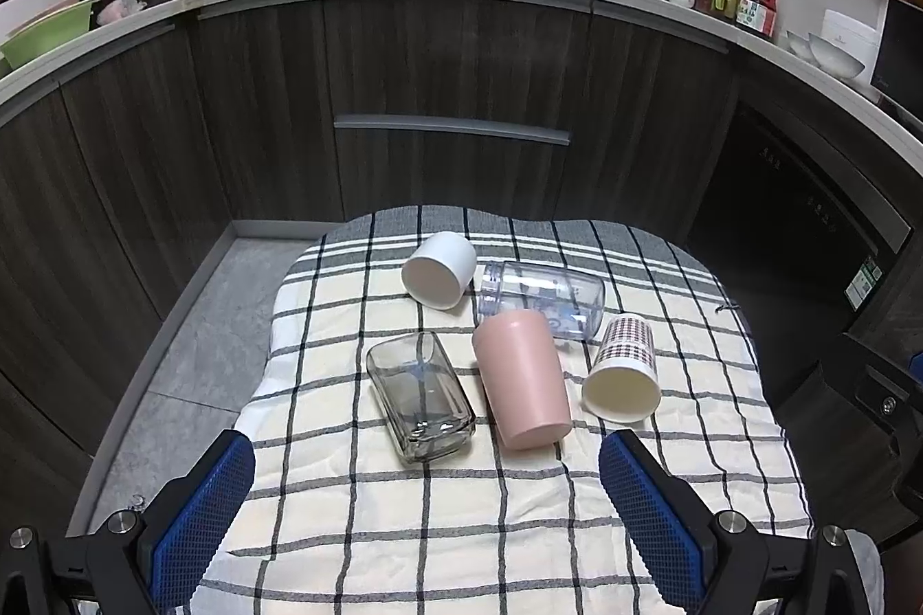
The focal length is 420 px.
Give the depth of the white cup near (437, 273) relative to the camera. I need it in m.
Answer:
0.43 metres
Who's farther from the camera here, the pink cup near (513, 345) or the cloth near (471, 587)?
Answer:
the pink cup
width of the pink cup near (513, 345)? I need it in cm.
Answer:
7 centimetres
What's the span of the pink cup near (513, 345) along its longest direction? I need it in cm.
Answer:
12 centimetres
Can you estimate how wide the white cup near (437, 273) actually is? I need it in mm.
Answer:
85 millimetres
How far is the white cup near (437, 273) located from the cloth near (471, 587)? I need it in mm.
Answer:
296 millimetres
